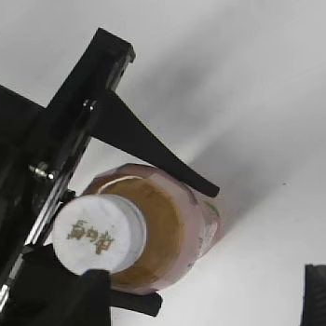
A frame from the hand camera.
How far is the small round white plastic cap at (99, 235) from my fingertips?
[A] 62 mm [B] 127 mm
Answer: A
